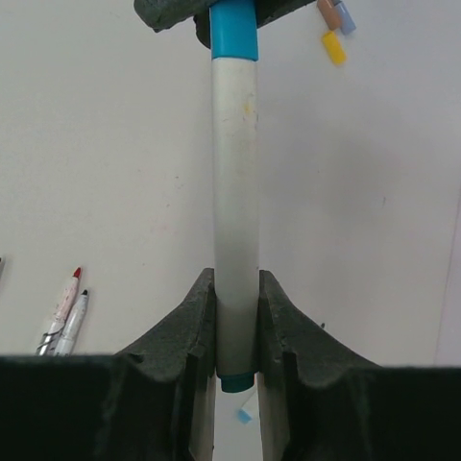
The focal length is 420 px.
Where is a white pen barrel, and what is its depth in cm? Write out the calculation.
Position in the image: (232, 71)
Opposite edges: (233, 57), (239, 375)
Size in pixels = sqrt((239 - 233)^2 + (375 - 57)^2) = 318 px
Physical size ≈ 8.4 cm
Depth = focal length * physical size / size in pixels = 420 * 8.4 / 318 = 11.1 cm
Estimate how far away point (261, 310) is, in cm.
10.8
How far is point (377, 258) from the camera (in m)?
0.471
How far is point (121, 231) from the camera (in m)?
0.289
